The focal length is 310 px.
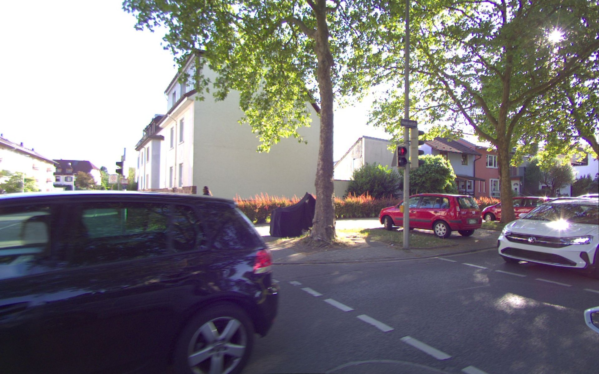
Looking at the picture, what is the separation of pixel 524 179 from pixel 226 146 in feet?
111

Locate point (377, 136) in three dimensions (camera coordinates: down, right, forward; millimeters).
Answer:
(-4715, 6928, 28251)

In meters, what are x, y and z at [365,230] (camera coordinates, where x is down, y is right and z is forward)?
(1.40, 2.27, 10.97)

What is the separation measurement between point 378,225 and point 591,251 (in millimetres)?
7541

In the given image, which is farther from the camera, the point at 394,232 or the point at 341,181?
the point at 341,181

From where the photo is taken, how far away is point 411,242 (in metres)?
8.73

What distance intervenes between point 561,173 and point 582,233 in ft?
109

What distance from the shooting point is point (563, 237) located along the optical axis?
5.92 metres

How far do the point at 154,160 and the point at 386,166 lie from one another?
23821 mm

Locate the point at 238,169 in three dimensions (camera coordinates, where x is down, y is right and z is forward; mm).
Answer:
(-1256, -4236, 20416)

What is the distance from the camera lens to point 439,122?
58.1 ft

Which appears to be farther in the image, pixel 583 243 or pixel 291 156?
pixel 291 156

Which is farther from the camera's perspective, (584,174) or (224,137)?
(584,174)

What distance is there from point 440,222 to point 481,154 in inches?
1166

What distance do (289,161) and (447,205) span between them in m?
13.7

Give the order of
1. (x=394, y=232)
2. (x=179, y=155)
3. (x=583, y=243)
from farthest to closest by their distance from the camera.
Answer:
(x=179, y=155) → (x=394, y=232) → (x=583, y=243)

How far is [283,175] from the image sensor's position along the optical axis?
22.4 m

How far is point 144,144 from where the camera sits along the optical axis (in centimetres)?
3653

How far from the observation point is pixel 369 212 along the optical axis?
18759 millimetres

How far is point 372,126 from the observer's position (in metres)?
19.8

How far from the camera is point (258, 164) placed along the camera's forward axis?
2128cm

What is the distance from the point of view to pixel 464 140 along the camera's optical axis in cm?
3551

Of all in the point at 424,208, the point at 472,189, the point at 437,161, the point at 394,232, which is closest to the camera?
the point at 394,232
